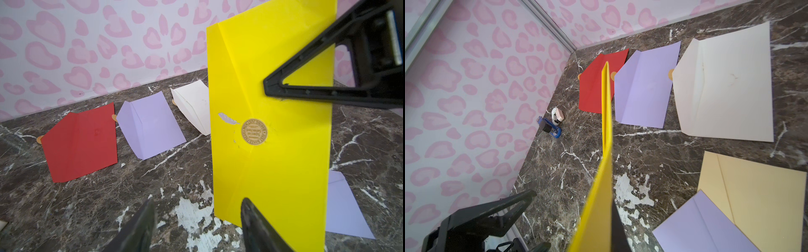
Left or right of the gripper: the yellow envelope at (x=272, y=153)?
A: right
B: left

A

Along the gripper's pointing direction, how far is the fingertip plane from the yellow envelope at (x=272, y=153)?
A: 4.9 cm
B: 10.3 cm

A

